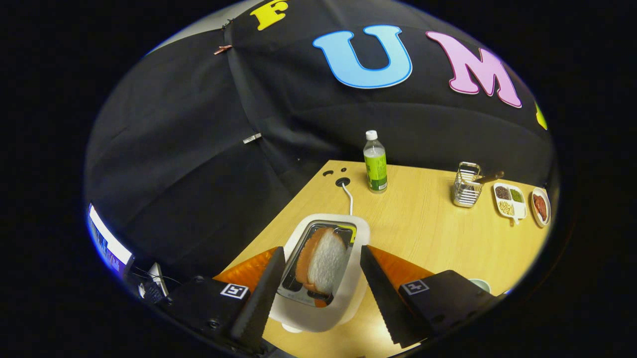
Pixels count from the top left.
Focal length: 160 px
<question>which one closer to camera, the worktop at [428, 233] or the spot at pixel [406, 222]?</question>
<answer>the worktop at [428, 233]</answer>
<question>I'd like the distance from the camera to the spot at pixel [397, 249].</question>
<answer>around 31.1 centimetres</answer>
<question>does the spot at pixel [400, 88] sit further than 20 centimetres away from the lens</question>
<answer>yes</answer>
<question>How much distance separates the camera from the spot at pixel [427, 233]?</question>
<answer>around 31.4 centimetres</answer>
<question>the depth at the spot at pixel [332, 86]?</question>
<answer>around 48.3 centimetres</answer>
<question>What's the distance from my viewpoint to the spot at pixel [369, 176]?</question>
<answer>around 46.9 centimetres</answer>
